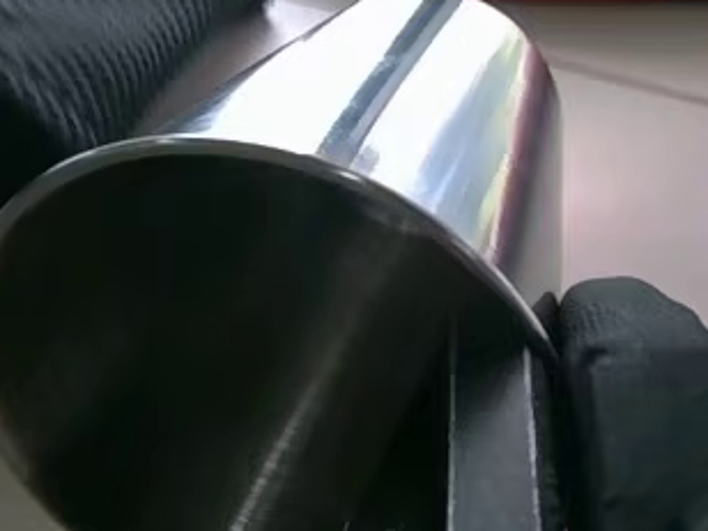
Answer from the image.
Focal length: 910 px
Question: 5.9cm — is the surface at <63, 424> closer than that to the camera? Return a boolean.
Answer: False

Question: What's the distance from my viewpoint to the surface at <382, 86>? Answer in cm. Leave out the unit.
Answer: 9.3

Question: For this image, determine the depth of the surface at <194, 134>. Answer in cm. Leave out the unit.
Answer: 7.5

